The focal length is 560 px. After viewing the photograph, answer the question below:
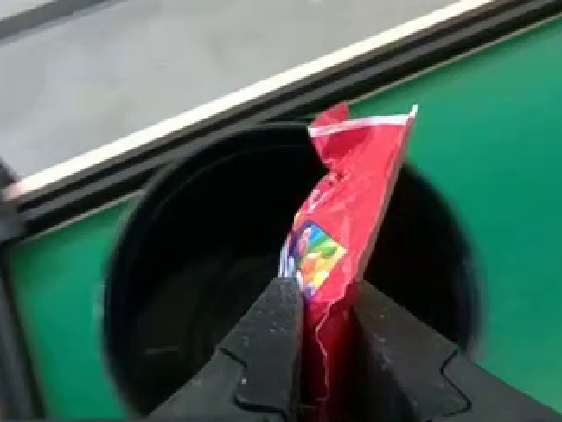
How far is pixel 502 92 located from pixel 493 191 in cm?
7.5

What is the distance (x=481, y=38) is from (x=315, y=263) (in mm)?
341

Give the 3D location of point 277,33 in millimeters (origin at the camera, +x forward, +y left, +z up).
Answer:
(1457, 10, 462)

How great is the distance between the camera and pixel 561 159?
0.355m

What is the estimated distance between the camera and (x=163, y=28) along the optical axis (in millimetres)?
1495

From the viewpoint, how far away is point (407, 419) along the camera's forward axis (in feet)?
0.228

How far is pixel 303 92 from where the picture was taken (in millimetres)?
375

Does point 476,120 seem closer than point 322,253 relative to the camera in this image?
No

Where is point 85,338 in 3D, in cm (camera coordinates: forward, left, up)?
(32.6, 11.5, -7.5)

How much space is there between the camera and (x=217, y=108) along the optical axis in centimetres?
37.6

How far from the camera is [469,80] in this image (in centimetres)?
38.3

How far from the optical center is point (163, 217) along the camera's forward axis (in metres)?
0.246

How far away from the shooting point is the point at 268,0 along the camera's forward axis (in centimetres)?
151.2

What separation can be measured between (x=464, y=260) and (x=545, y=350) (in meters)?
0.136

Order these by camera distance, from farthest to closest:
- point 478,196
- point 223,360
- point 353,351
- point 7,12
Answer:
point 7,12, point 478,196, point 353,351, point 223,360

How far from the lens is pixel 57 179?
35.9cm

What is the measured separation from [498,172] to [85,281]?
266 millimetres

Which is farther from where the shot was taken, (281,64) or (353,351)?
(281,64)

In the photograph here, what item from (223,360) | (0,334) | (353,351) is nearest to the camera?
(223,360)

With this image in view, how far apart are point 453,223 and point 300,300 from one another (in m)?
0.139

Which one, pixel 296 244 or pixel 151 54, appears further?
pixel 151 54

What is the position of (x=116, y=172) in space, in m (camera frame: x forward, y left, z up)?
(0.362, 0.107, 0.025)

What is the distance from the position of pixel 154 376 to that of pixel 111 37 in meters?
1.430
